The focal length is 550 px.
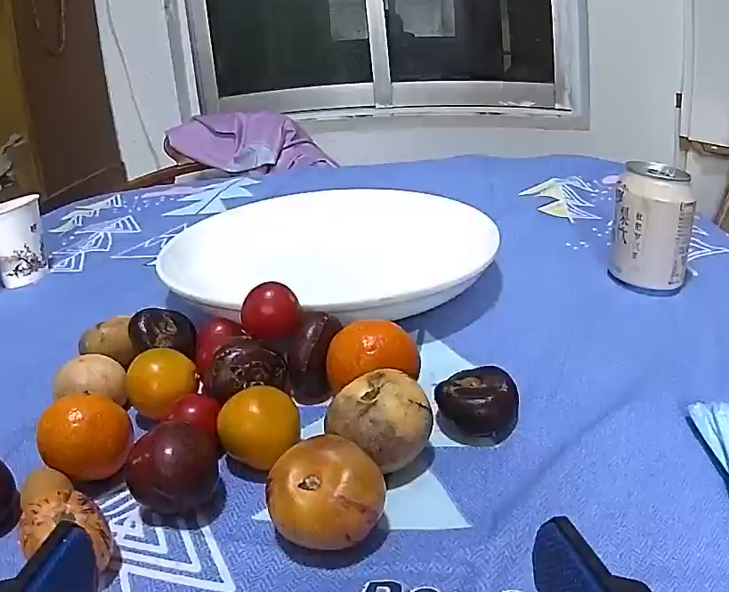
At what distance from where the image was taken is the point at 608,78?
4.497 ft

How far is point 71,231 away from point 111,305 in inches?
11.16

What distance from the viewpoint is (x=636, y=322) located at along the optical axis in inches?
13.46

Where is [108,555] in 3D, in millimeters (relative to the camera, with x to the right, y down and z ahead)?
(-98, 99, 177)

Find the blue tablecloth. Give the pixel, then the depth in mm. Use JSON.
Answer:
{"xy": [579, 417], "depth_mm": 258}

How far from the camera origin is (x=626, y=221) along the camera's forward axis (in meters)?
0.377

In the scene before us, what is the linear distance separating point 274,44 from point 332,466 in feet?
5.415

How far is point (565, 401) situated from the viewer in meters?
0.270

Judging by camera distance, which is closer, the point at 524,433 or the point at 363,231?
the point at 524,433

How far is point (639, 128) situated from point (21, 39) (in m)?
1.658

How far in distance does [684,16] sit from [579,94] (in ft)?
1.400

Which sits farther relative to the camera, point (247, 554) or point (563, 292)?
point (563, 292)

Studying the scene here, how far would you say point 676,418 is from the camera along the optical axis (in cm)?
24.8

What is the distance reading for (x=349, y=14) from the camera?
150.6cm

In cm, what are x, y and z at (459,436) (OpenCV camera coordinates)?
(4.6, 6.6, 25.2)

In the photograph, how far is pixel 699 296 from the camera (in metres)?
0.366

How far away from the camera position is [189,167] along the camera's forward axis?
132.4 cm

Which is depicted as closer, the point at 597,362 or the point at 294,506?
the point at 294,506
